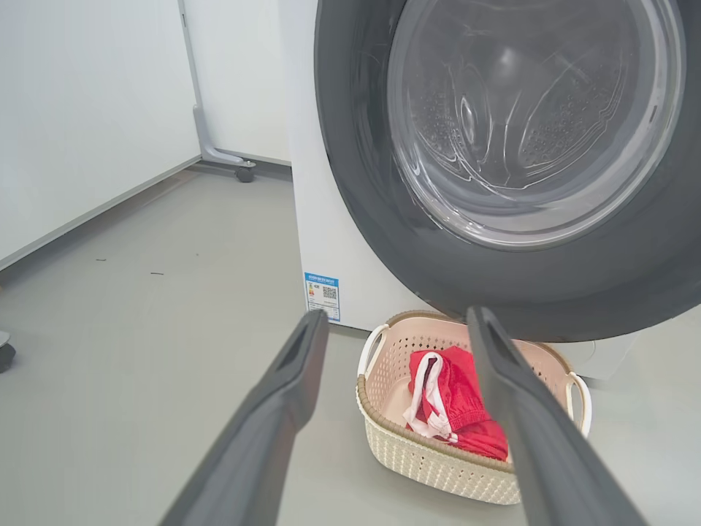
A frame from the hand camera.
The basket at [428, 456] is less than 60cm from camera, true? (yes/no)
Yes
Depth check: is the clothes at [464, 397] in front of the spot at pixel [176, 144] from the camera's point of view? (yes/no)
Yes
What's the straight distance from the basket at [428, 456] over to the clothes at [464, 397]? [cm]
10.2cm
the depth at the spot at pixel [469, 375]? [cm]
45.9cm
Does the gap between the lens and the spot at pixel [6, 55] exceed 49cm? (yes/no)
Yes
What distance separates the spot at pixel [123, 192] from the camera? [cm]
97.8cm
